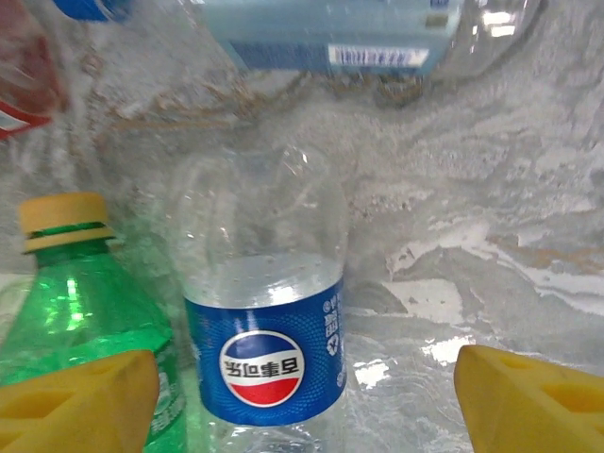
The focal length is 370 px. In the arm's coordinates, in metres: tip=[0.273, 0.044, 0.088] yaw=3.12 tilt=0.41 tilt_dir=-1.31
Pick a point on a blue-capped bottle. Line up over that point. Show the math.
Blue-capped bottle: pixel (293, 252)
Going straight down, the gripper lands at: (315, 337)
Gap right in the picture ≈ -0.008 m
Gap up in the picture ≈ 0.026 m
Picture right, in the arm's axes = (cos(yaw), sin(yaw)) = (cos(3.12), sin(3.12)) = (-1.000, 0.022)
Picture up, in the arm's axes = (-sin(yaw), cos(yaw)) = (-0.022, -1.000)
Move = gap right × picture right + gap up × picture up = -0.008 × (-1.000, 0.022) + 0.026 × (-0.022, -1.000) = (0.007, -0.026) m
Target = tip + move = (0.273, 0.044) + (0.007, -0.026) = (0.280, 0.018) m
Distance to move = √(0.007² + (-0.026)²) = 0.027 m
Already lined up (within 0.02 m)? 0.027 ≥ 0.02, so no
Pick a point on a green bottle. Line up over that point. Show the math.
Green bottle: pixel (85, 311)
Going straight down, the gripper lands at: (315, 337)
Gap right in the picture ≈ -0.083 m
Gap up in the picture ≈ 0.004 m
Picture right, in the arm's axes = (cos(yaw), sin(yaw)) = (cos(3.12), sin(3.12)) = (-1.000, 0.022)
Picture up, in the arm's axes = (-sin(yaw), cos(yaw)) = (-0.022, -1.000)
Move = gap right × picture right + gap up × picture up = -0.083 × (-1.000, 0.022) + 0.004 × (-0.022, -1.000) = (0.083, -0.006) m
Target = tip + move = (0.273, 0.044) + (0.083, -0.006) = (0.356, 0.038) m
Distance to move = √(0.083² + (-0.006)²) = 0.083 m
Already lined up (within 0.02 m)? 0.083 ≥ 0.02, so no
